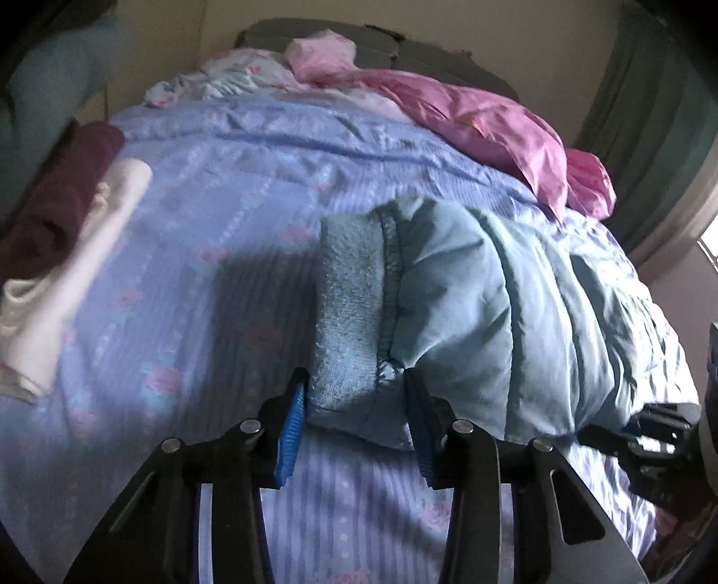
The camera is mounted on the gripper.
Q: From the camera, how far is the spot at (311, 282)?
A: approx. 0.18 metres
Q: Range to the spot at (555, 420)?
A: approx. 0.11 metres
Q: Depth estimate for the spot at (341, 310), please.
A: approx. 0.12 metres
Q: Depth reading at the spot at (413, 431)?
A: approx. 0.10 metres
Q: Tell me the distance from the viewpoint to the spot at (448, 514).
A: approx. 0.11 metres
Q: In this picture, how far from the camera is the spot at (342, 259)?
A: approx. 0.12 metres
